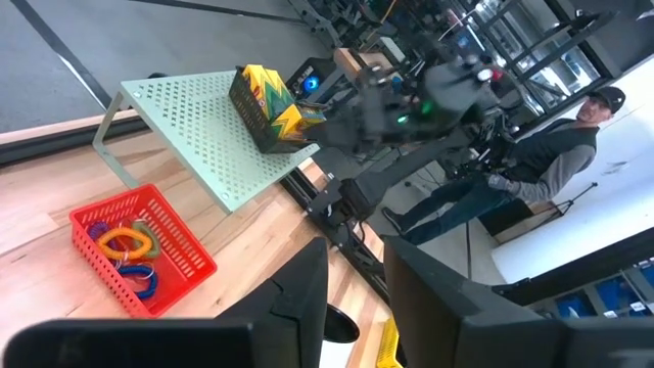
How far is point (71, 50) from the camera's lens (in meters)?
1.616

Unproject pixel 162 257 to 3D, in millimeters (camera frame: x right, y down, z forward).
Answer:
(-237, 100, 469)

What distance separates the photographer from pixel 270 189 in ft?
2.403

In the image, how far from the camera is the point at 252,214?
65.1 cm

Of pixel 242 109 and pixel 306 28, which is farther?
pixel 306 28

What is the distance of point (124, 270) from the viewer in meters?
0.414

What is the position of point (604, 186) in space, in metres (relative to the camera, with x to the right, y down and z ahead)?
(3.486, -0.008, 4.143)

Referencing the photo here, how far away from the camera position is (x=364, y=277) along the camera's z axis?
2.600 feet

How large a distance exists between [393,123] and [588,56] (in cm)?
528.8

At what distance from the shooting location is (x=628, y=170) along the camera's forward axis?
401.3 centimetres

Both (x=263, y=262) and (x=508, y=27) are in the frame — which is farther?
(x=508, y=27)

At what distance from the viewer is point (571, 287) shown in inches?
24.69

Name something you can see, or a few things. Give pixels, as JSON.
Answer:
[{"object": "dark mesh basket", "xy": [251, 118]}]

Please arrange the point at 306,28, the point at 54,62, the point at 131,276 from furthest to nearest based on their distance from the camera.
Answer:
1. the point at 306,28
2. the point at 54,62
3. the point at 131,276

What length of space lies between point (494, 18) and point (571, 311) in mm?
3713

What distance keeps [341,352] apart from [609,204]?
16.532ft

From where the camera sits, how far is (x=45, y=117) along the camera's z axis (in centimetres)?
134.3

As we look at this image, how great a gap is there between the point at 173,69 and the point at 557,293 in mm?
2257
